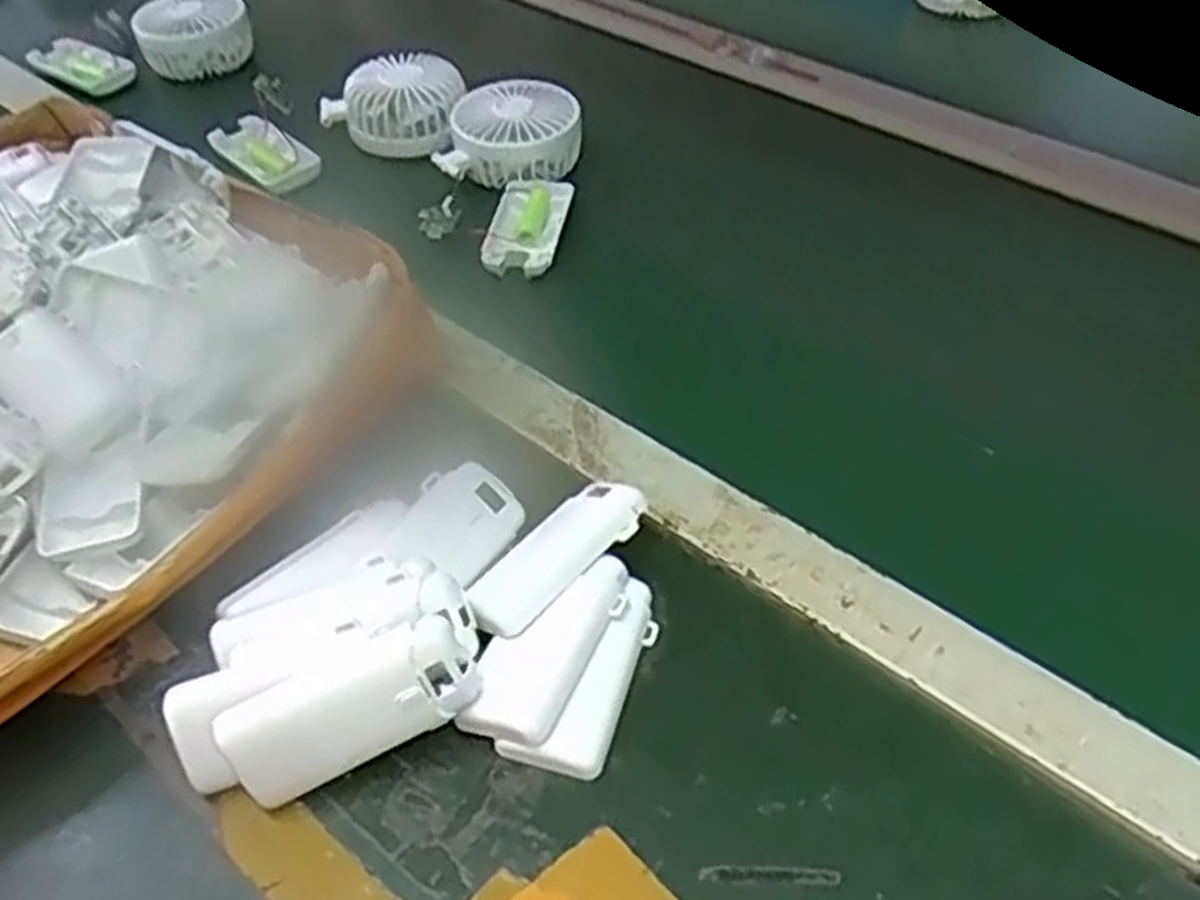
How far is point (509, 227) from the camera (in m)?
0.65
